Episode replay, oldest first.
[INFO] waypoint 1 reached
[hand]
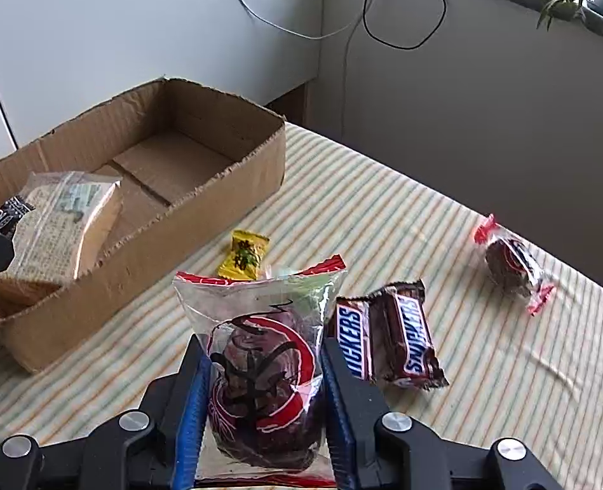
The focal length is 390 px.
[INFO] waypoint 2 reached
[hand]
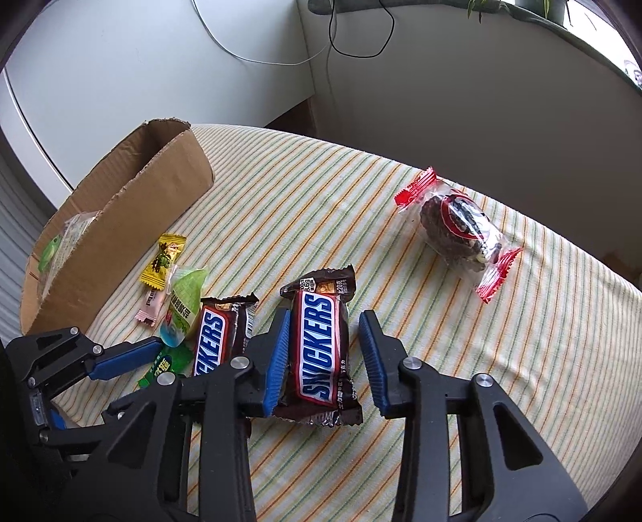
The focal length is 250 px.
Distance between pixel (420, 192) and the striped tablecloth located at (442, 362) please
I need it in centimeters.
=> Roughly 10 centimetres in a straight line.
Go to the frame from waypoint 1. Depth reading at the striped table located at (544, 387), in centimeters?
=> The striped table located at (544, 387) sits about 23 centimetres away.
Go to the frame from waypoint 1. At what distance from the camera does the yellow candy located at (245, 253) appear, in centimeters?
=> 28 centimetres from the camera.
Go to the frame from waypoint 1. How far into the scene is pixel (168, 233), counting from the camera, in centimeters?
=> Estimated at 23 centimetres.
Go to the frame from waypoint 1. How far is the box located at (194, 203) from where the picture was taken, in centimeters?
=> 24 centimetres from the camera.
